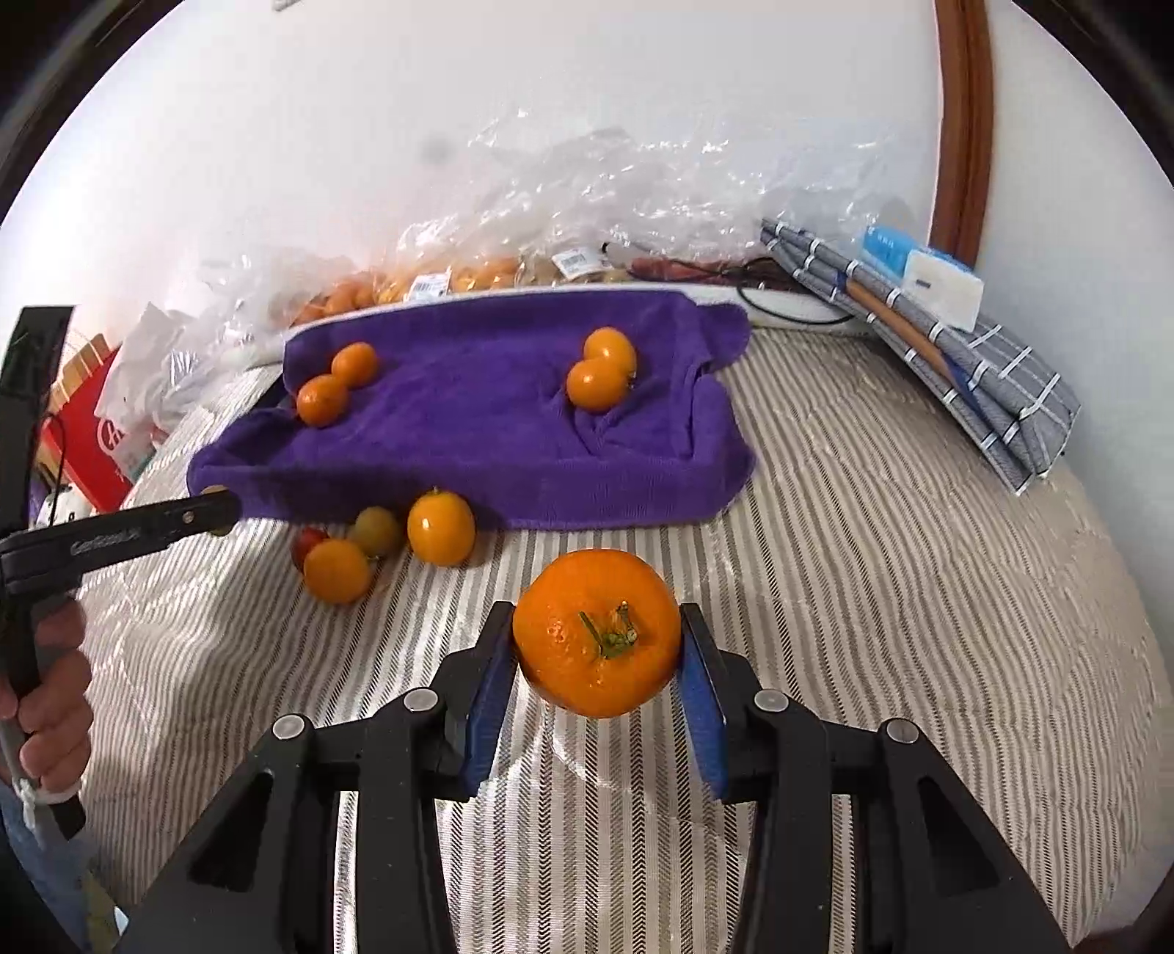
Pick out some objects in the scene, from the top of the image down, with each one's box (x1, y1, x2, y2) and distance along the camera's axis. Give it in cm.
clear plastic bag: [376, 112, 914, 304], 38.2 cm
small orange fruit: [473, 258, 519, 291], 40.5 cm
small orange fruit: [450, 266, 477, 294], 39.6 cm
small orange fruit: [375, 274, 414, 305], 42.8 cm
small orange fruit: [354, 283, 375, 309], 43.9 cm
small orange fruit: [324, 284, 356, 317], 42.5 cm
purple towel: [188, 290, 753, 529], 29.5 cm
small orange fruit: [583, 327, 637, 378], 28.0 cm
small orange fruit: [330, 342, 379, 388], 31.0 cm
small orange fruit: [566, 358, 629, 414], 25.6 cm
small orange fruit: [296, 374, 349, 428], 27.7 cm
small orange fruit: [406, 490, 475, 567], 19.1 cm
green-brown round fruit: [346, 506, 404, 558], 20.4 cm
red cherry tomato: [291, 527, 329, 572], 20.0 cm
small orange fruit: [302, 539, 373, 605], 18.1 cm
small orange fruit: [512, 549, 682, 718], 9.5 cm

